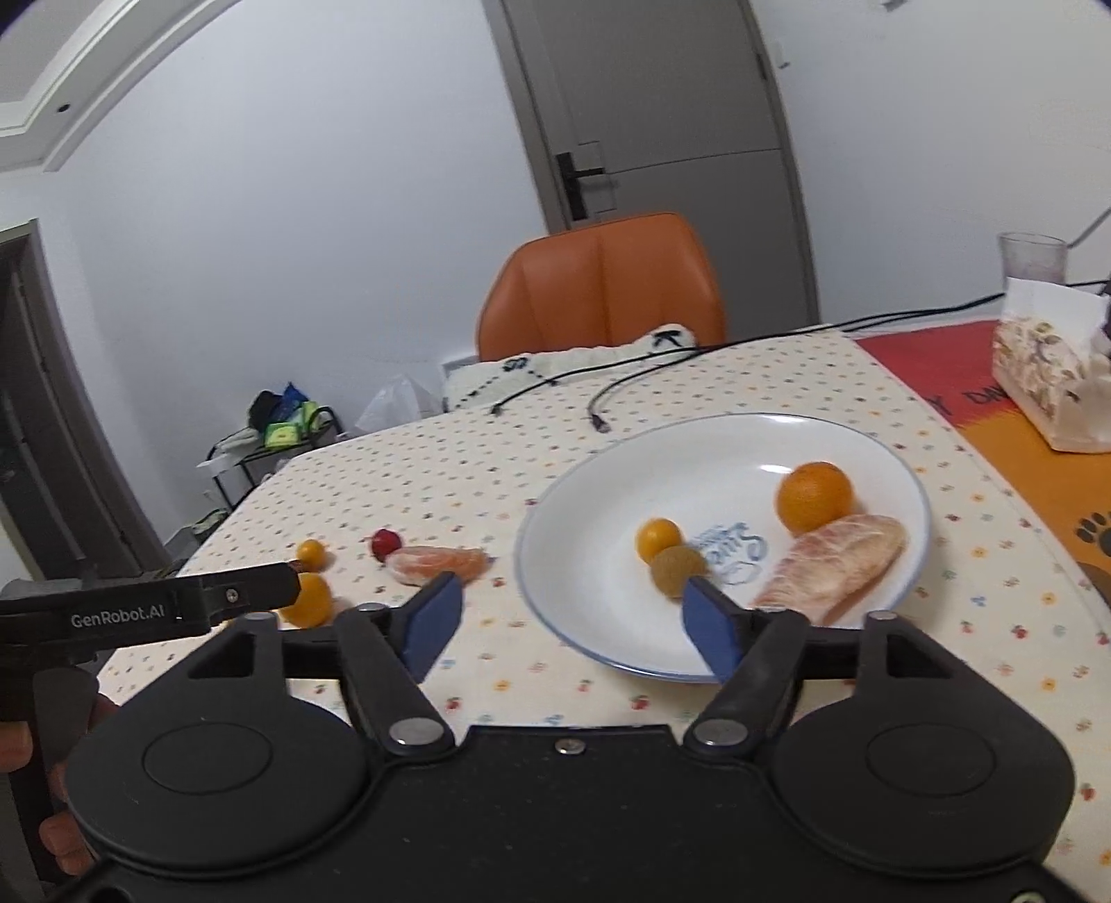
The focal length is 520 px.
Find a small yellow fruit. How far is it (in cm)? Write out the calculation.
Location: (658, 539)
Opposite edges: (636, 550), (675, 525)
Span in pixels = √((675 − 636)² + (550 − 525)²) = 46 px
Real span ≈ 2.4 cm
Distance = focal length × real span ÷ span in pixels = 520 × 2.4 ÷ 46 = 27.1 cm
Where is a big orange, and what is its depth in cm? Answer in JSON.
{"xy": [814, 495], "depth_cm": 23.6}
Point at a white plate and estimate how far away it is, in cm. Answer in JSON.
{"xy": [598, 487], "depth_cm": 31.7}
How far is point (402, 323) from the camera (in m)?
1.791
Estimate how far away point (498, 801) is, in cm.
4.5
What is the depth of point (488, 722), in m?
0.210
